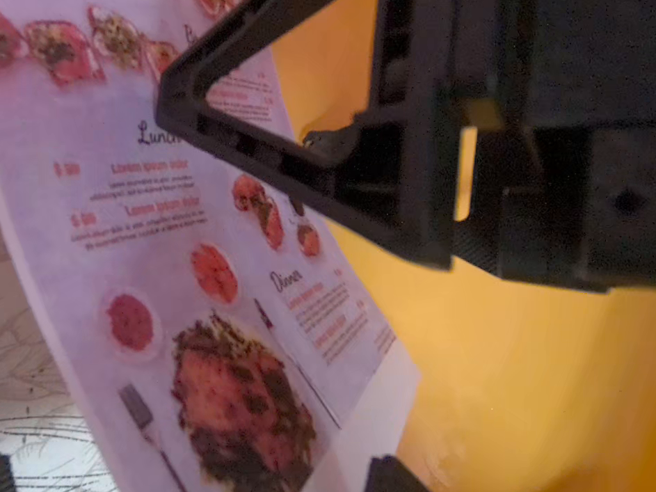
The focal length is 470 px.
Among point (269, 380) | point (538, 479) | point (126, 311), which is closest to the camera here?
point (126, 311)

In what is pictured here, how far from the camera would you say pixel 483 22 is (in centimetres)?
6.7

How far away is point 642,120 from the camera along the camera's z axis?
0.242 ft

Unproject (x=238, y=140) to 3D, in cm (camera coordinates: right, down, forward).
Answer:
(-1.9, -2.1, 9.7)

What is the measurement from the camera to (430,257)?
0.250ft

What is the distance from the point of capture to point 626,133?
7.4 centimetres

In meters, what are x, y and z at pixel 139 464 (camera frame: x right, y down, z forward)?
(-0.035, 0.038, 0.083)

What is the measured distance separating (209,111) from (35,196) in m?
0.042

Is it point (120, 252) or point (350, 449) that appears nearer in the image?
point (120, 252)

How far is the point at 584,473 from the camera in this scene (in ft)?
0.793

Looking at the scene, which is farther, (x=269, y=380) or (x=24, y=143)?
(x=269, y=380)

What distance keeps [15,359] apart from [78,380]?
0.270 feet

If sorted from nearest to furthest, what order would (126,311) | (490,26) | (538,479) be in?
1. (490,26)
2. (126,311)
3. (538,479)

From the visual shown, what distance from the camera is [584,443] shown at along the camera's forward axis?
0.808 feet

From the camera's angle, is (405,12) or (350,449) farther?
(350,449)

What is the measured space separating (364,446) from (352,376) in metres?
0.019

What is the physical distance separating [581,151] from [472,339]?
15.7 cm

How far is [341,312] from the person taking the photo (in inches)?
6.41

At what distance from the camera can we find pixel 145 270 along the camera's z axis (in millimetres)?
102

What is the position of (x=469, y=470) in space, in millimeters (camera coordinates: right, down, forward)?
(52, 84, 218)

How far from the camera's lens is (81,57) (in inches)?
3.94

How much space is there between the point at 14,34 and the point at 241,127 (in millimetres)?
55

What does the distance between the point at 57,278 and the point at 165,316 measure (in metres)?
0.027
